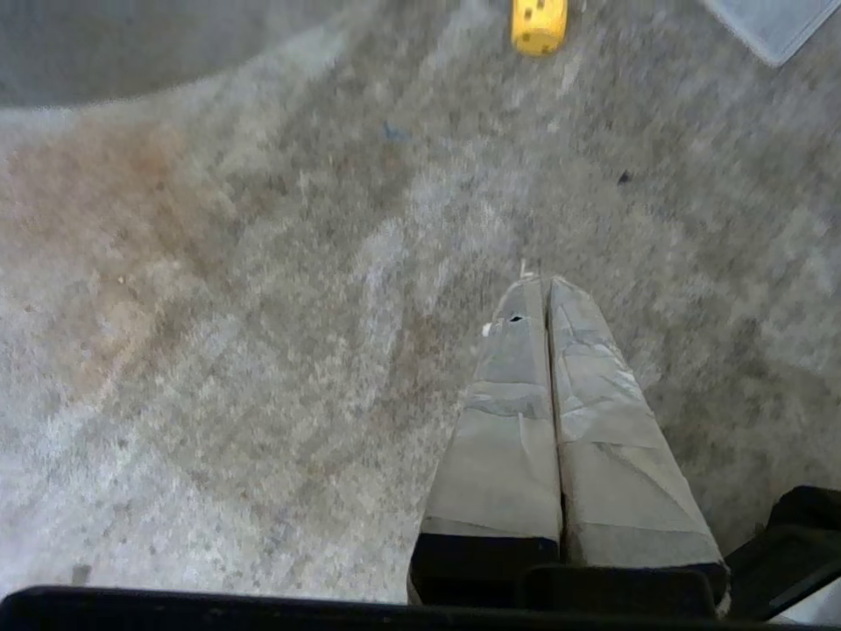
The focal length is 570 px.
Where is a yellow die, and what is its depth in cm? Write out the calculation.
Position in the image: (541, 36)
Edges: (512, 28), (565, 28)
Apparent span = 565 - 512 = 53 px
Physical span ≈ 5.0 cm
Distance = focal length * physical span / apparent span = 570 * 5.0 / 53 = 53.8 cm
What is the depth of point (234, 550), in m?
0.560
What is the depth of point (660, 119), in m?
0.570
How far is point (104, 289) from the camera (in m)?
0.558
